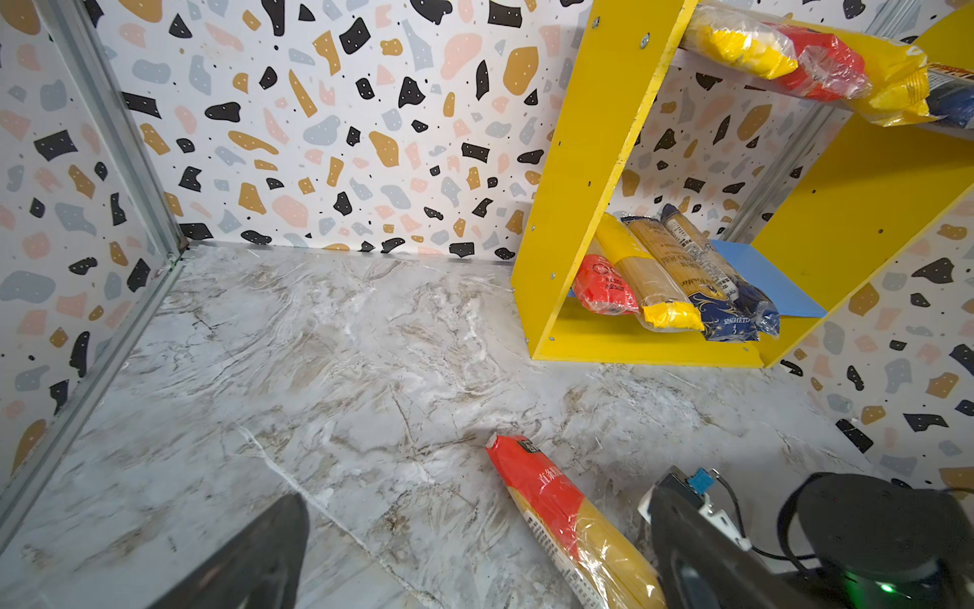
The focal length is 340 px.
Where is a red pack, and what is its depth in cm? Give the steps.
Pixel: (603, 293)
Endpoints: (581, 264), (620, 314)
Size in pixels = √((620 - 581)² + (314 - 264)²) = 63 px
Real size ≈ 8.0 cm
Depth = focal length × real size / size in pixels = 340 × 8.0 / 63 = 43.2 cm
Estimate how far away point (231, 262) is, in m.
0.586
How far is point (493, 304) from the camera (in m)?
0.649
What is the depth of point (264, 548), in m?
0.075
